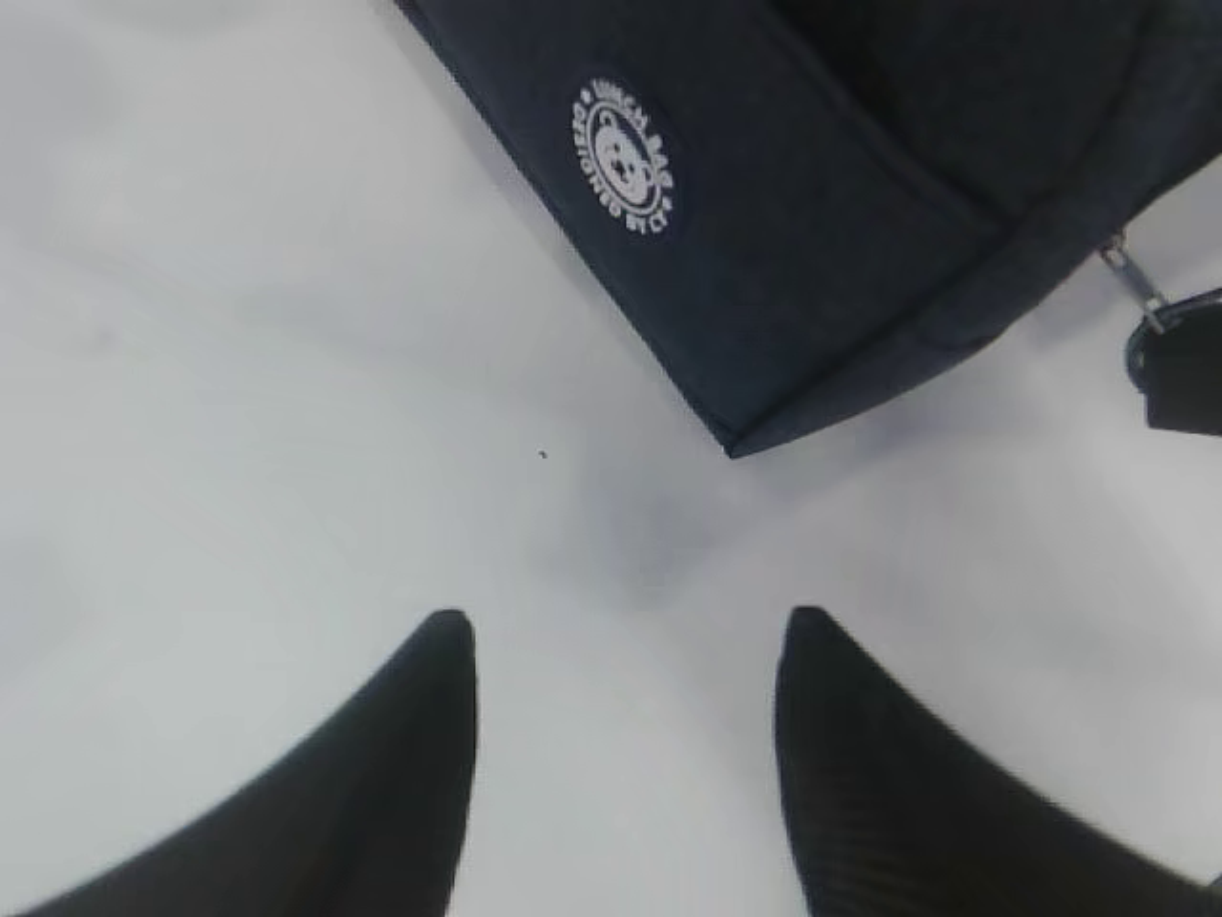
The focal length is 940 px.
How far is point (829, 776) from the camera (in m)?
0.096
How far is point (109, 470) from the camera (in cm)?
22.8
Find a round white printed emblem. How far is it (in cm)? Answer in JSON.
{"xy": [625, 157], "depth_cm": 19.3}
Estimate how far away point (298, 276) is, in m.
0.247
